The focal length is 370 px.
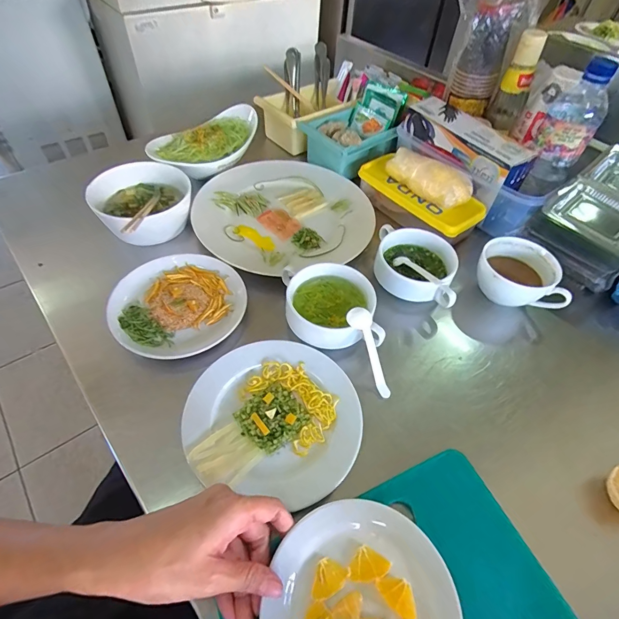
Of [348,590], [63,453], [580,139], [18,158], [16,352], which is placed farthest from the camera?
[18,158]

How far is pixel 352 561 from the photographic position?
297mm

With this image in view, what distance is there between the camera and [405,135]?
64.1 centimetres

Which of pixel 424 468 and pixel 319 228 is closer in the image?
pixel 424 468

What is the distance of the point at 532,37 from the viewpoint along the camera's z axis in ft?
1.81

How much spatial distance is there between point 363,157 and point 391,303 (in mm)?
284

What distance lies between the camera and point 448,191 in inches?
20.88

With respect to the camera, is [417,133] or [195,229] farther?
[417,133]

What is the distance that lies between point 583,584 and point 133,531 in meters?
0.82

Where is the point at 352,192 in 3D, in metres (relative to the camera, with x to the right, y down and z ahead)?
(0.069, -0.189, 0.605)

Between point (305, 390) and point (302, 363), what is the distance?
0.112 ft

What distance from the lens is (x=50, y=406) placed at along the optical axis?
1.23m

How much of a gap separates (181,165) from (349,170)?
27.9 centimetres

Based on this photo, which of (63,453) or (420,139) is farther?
(63,453)

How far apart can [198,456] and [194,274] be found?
23.9cm

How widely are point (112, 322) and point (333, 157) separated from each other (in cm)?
44.4

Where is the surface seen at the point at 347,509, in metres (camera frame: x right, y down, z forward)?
(0.032, 0.168, 0.313)

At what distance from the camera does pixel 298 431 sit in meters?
0.37

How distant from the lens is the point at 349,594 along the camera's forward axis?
284 millimetres

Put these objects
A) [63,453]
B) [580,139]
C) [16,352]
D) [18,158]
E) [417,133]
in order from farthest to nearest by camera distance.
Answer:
1. [18,158]
2. [16,352]
3. [63,453]
4. [417,133]
5. [580,139]

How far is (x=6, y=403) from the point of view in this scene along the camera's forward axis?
125.4 cm

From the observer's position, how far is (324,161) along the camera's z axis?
2.196 feet

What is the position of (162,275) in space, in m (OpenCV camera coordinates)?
(-0.191, -0.044, 0.487)
